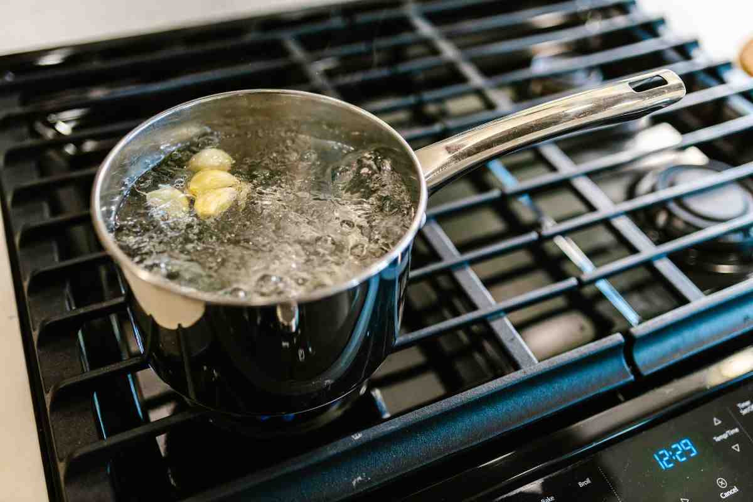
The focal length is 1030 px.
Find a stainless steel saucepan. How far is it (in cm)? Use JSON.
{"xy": [322, 318], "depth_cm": 48.1}
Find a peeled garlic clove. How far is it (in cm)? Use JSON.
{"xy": [211, 181], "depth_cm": 56.8}
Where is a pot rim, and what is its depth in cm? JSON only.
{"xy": [242, 301], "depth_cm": 46.1}
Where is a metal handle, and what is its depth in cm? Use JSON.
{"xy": [549, 123], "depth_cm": 57.0}
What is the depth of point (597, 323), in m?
0.637
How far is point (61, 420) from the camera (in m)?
0.538
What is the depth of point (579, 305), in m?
0.650
